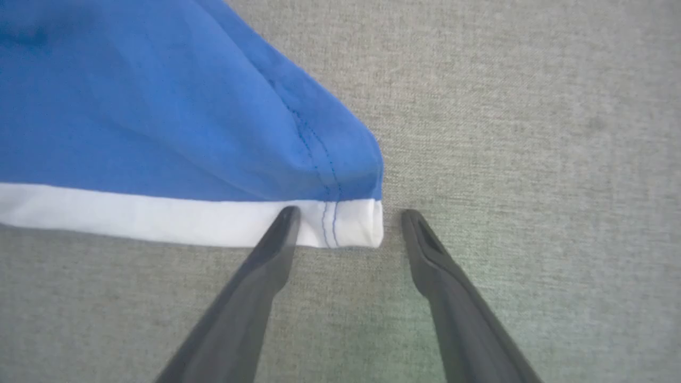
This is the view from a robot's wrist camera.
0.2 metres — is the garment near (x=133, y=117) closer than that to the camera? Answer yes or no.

Yes

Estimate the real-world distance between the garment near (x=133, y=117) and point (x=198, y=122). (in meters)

0.025 metres

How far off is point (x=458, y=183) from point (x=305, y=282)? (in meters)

0.067 metres

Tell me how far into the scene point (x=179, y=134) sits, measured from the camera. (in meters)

0.086 metres

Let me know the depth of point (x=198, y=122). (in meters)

0.085 metres

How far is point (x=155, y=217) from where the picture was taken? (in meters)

0.098 metres

